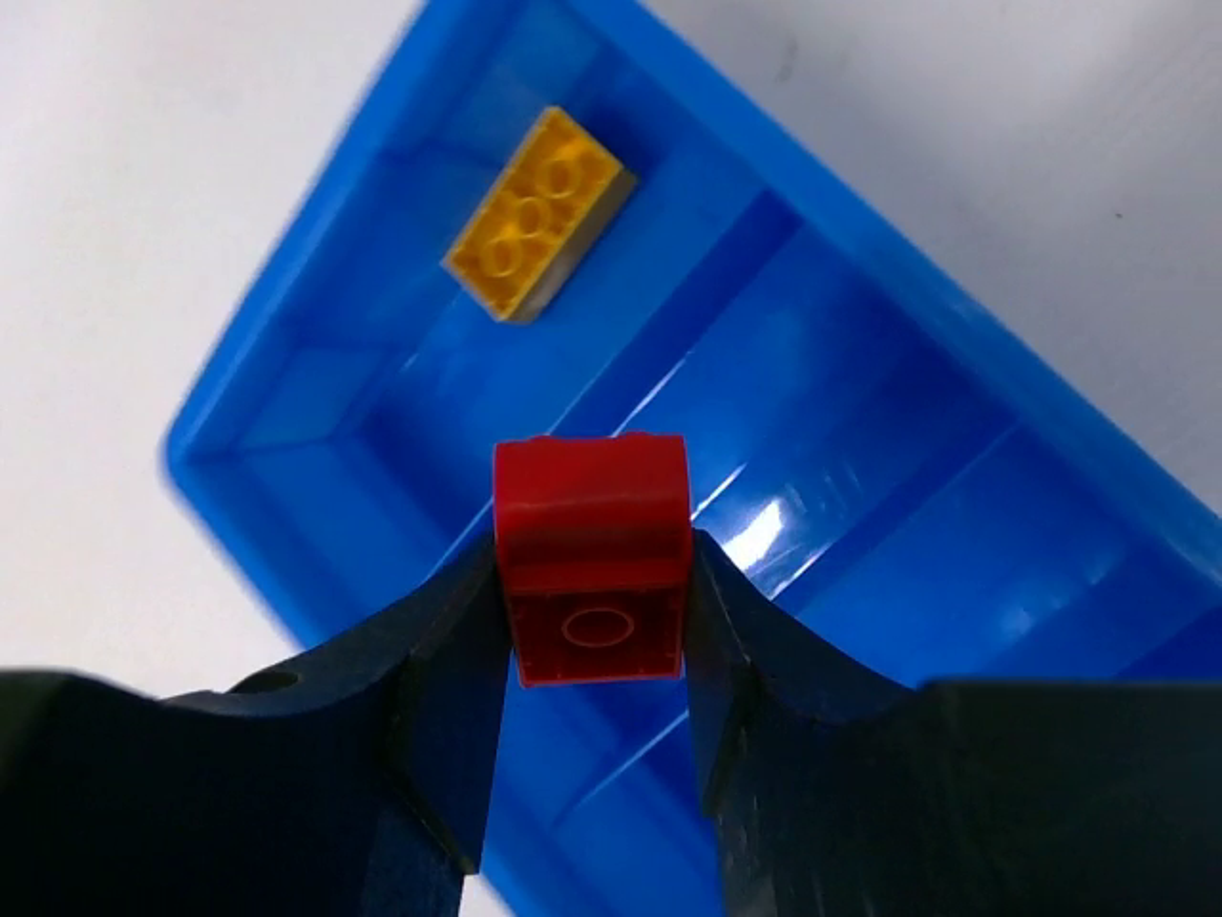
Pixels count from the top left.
Would the yellow brick near 562,186 be narrow enough to fit between fingers spread 9cm apart?
yes
Keeping the yellow brick near 562,186 where it is, which way must the blue tray near 898,469 be moved to reach it, right or left?
left
The yellow brick near 562,186 doesn't move. Which direction in the frame, up or down, does the blue tray near 898,469 have to travel to reach it?
up
